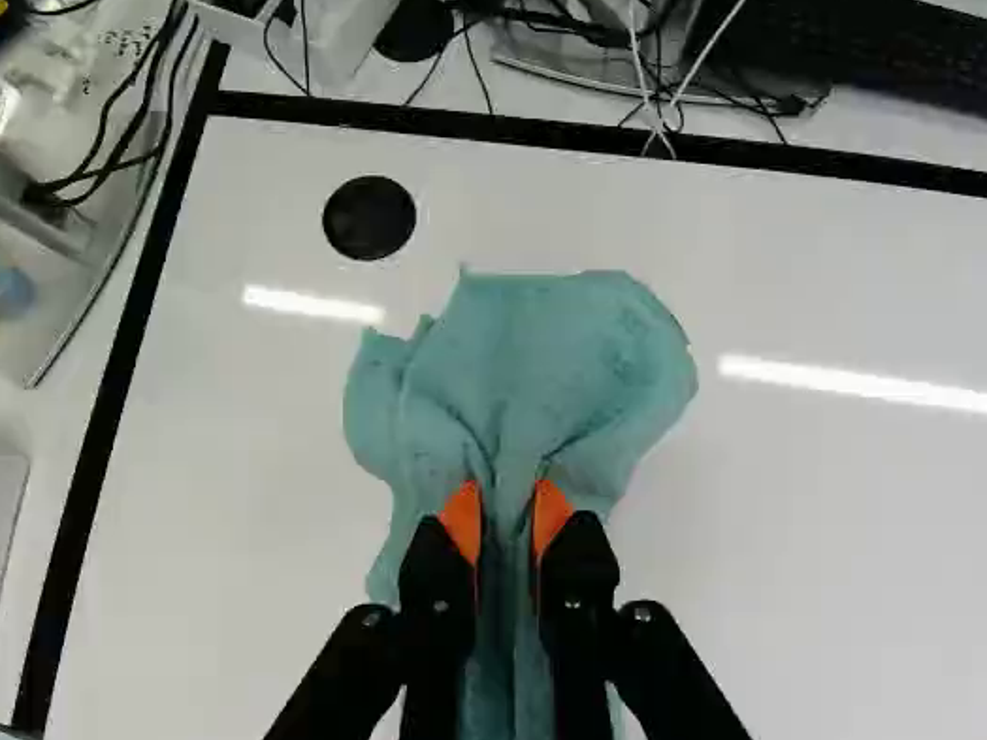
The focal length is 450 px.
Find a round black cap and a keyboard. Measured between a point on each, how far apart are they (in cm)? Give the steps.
Round black cap: at (370, 217), depth ≈ 42.4 cm
Keyboard: at (903, 46), depth ≈ 42.6 cm
Difference in the image plane ≈ 55.3 cm
Depth difference = 42.6 − 42.4 = 0.2 cm
Total distance = √(difference in the image plane² + depth difference²) = √(55.3² + 0.2²) = 55.3 cm
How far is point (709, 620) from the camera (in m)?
0.357
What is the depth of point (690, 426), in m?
0.385
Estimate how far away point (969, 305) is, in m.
0.401
